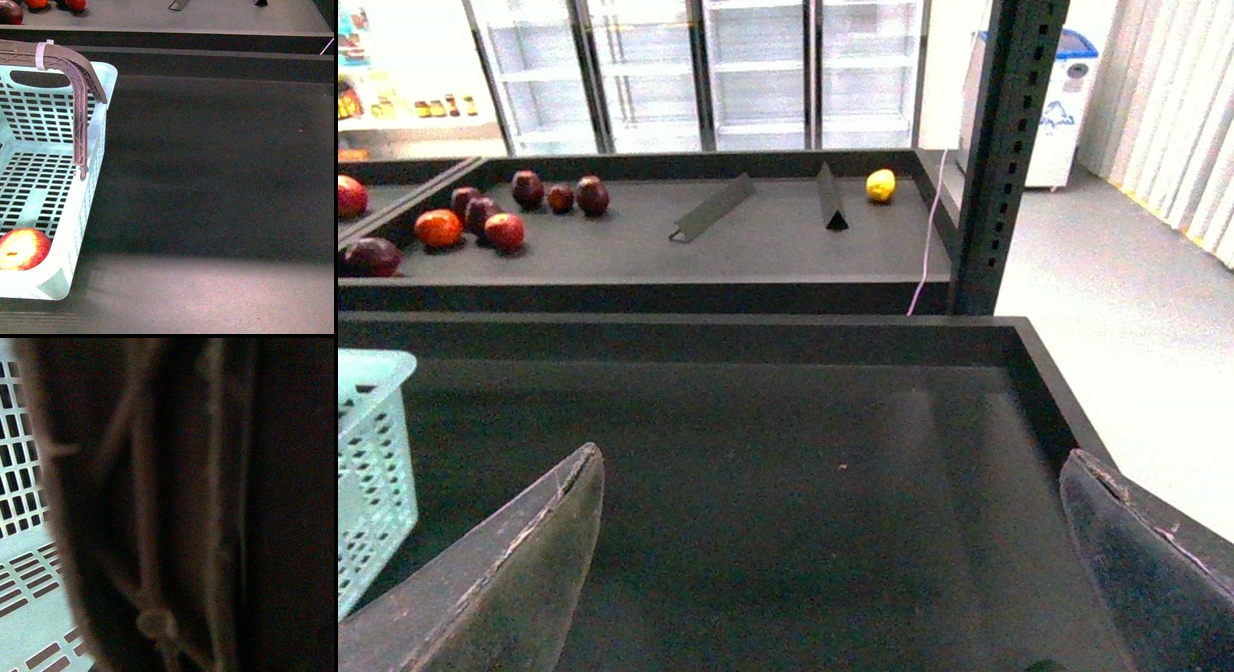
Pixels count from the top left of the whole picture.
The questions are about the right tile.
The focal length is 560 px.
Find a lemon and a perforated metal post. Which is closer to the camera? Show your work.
Lemon: at (881, 185), depth ≈ 131.8 cm
Perforated metal post: at (1010, 153), depth ≈ 66.0 cm
Compare the depths: 66.0 < 131.8
Closer: perforated metal post
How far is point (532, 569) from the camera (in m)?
0.076
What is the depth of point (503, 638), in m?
0.071
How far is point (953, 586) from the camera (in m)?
0.517
